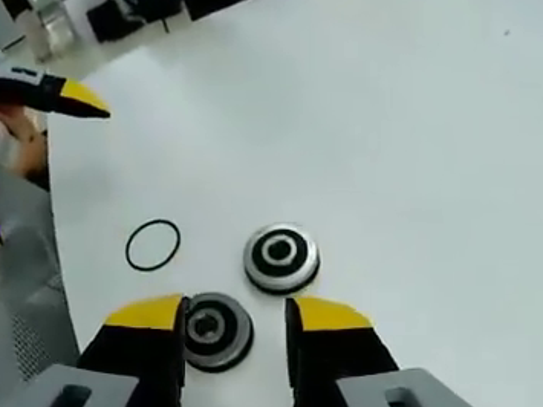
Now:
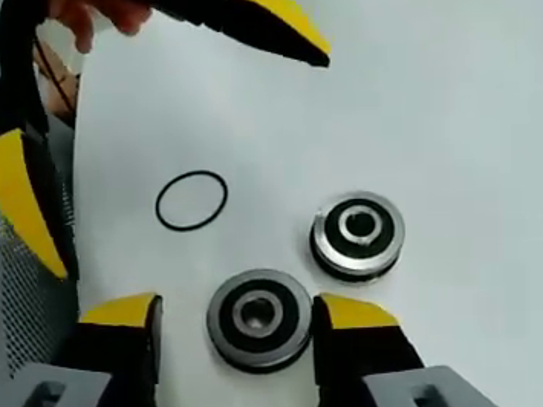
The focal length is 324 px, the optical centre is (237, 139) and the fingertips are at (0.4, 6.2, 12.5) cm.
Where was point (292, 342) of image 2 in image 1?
[233, 346]
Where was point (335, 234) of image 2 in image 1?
[260, 261]
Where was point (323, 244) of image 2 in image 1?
[251, 268]
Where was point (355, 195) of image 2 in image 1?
[274, 226]
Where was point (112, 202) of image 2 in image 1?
[89, 250]
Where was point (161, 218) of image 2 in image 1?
[131, 262]
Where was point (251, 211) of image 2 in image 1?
[201, 247]
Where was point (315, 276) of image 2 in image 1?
[253, 293]
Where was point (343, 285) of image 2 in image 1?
[275, 298]
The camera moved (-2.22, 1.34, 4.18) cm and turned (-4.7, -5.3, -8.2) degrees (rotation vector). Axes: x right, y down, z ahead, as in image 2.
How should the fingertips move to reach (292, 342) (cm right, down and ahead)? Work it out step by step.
Same point in image 1: (233, 346)
Lens distortion: too large to triangulate
Depth by eye ≈ 10.2 cm
Right of the camera ≈ 2.0 cm
Down from the camera ≈ 7.5 cm
Offset = (right, down, depth) - fingertips = (2.0, 7.5, 10.2) - (0.4, 6.2, 12.5) = (1.6, 1.3, -2.3) cm
Between the fingers? maybe
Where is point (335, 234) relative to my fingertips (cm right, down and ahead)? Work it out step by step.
Same point in image 1: (260, 261)
Lens distortion: too large to triangulate
Depth by eye ≈ 13.2 cm
Right of the camera ≈ 4.3 cm
Down from the camera ≈ 4.1 cm
Offset = (right, down, depth) - fingertips = (4.3, 4.1, 13.2) - (0.4, 6.2, 12.5) = (3.9, -2.1, 0.7) cm
Between the fingers? no
